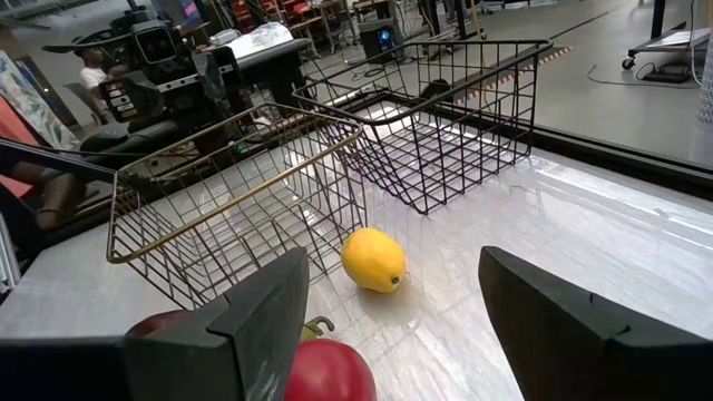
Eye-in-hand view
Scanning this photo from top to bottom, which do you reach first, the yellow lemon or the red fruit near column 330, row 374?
the yellow lemon

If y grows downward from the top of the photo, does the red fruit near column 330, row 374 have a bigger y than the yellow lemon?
yes

